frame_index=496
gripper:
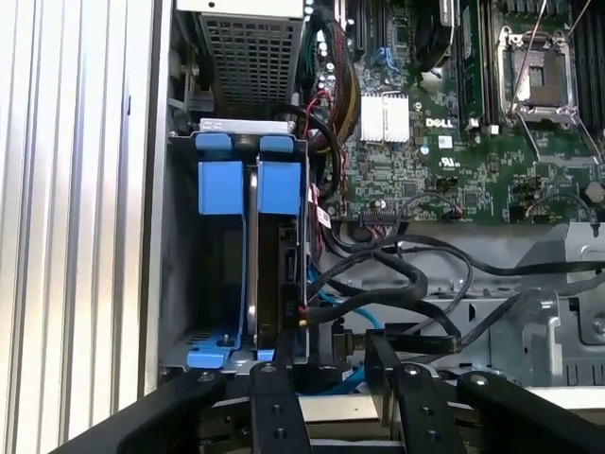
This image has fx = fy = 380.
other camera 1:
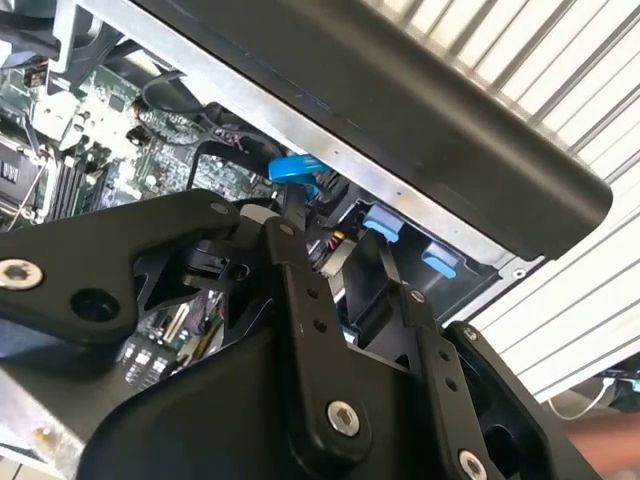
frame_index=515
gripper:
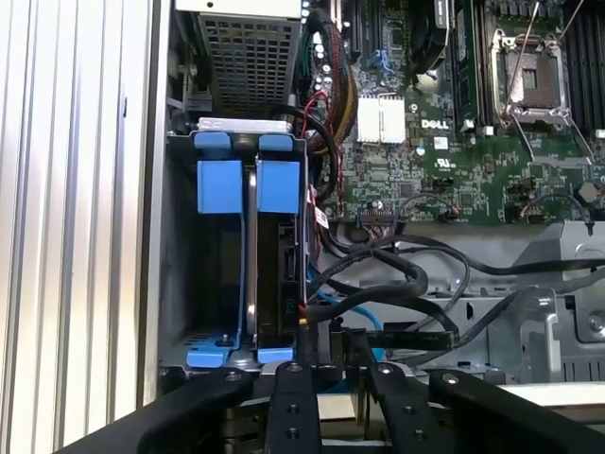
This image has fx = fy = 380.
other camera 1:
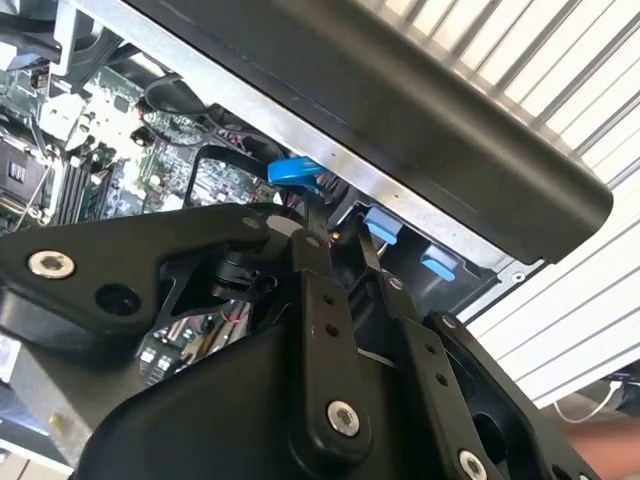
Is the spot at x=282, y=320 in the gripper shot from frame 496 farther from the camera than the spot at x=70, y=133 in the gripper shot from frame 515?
Nope.
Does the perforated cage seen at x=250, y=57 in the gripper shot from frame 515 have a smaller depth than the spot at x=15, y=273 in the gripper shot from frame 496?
Yep.
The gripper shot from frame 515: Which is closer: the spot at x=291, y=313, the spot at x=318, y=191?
The spot at x=291, y=313.
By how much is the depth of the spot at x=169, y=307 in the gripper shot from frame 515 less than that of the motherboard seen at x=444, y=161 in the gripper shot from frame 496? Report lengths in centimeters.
14.7 centimeters.
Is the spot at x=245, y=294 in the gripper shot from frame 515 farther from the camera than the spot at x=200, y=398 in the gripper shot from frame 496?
Yep.
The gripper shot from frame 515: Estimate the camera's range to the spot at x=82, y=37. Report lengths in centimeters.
34.1 centimeters.
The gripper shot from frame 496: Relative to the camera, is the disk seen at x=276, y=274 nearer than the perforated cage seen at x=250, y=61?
Yep.
